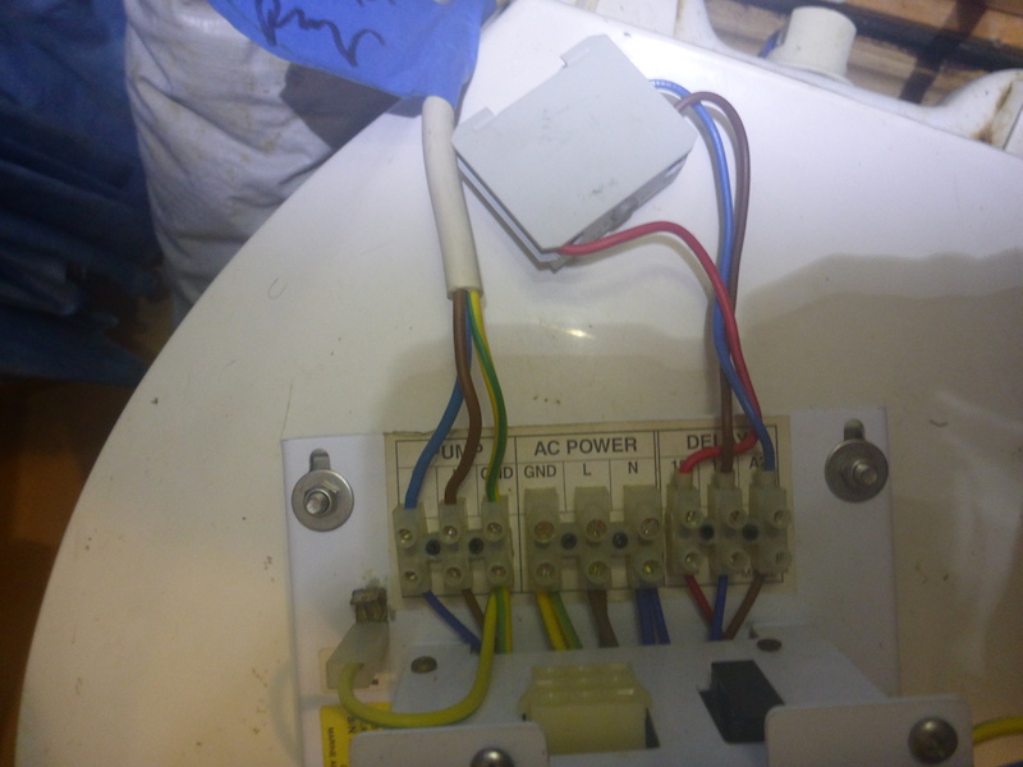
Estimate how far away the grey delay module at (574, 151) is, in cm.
23.3
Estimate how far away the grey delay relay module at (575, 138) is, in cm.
19.6
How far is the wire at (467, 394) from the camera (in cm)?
18.8
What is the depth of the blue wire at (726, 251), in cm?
19.2
